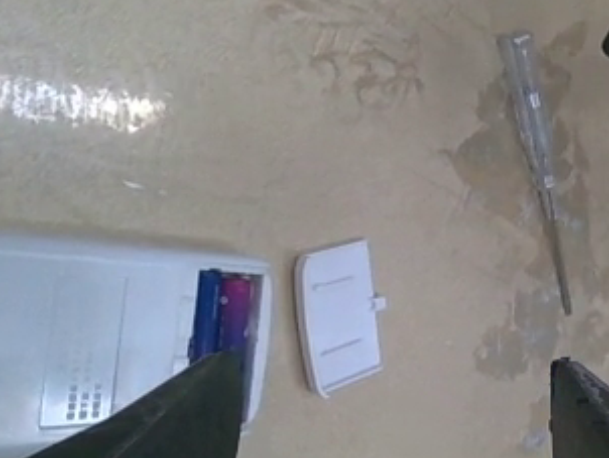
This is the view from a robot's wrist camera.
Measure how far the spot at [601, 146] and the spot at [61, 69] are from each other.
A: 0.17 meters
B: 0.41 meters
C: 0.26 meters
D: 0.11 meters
C
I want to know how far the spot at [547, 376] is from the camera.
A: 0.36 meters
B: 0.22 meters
A
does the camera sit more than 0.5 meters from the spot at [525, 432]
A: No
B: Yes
A
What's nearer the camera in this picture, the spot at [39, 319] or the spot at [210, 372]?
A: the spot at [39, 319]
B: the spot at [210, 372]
B
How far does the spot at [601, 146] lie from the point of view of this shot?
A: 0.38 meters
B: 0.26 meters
A
